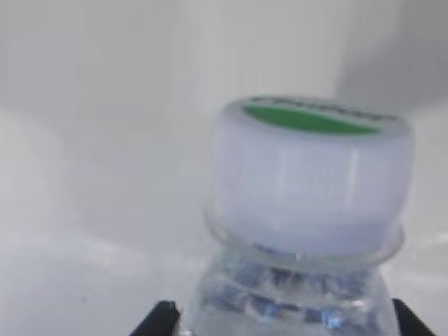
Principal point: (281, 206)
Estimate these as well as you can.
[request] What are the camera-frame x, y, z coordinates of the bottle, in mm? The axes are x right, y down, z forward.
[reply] (2, 19, 143)
